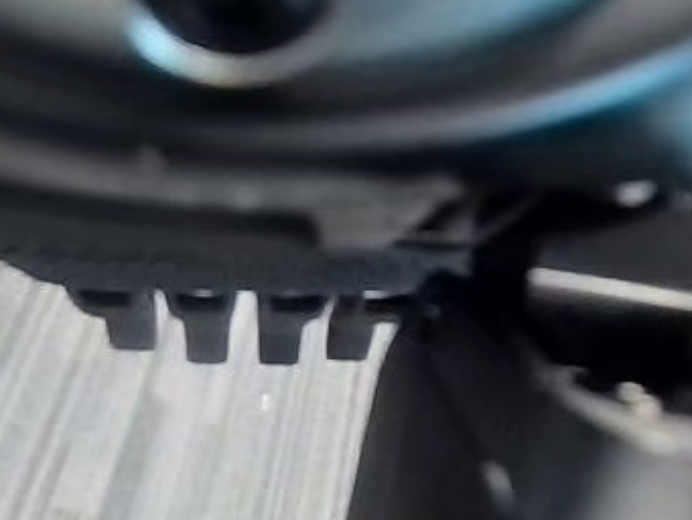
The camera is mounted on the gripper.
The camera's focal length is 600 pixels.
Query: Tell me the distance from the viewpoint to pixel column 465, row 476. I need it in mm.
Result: 46 millimeters.
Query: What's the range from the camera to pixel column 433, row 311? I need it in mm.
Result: 54 millimeters.
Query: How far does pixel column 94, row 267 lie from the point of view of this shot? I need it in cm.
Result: 5.5 centimeters.
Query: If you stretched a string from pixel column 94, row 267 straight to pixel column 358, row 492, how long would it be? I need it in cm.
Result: 3.5 centimeters.
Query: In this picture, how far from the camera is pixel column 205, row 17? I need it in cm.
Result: 4.2 centimeters.
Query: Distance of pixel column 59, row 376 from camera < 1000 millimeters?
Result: Yes.
